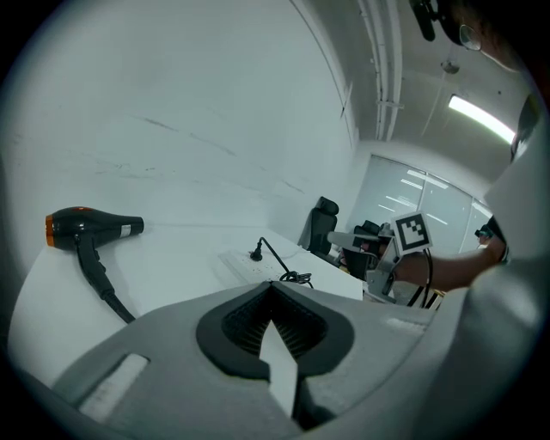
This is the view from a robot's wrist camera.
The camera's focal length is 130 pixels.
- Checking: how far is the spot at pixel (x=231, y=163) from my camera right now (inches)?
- Approximately 19.1 in.
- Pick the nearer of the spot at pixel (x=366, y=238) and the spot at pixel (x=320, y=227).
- The spot at pixel (x=366, y=238).
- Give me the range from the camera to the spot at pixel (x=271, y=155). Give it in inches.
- Approximately 24.9 in.
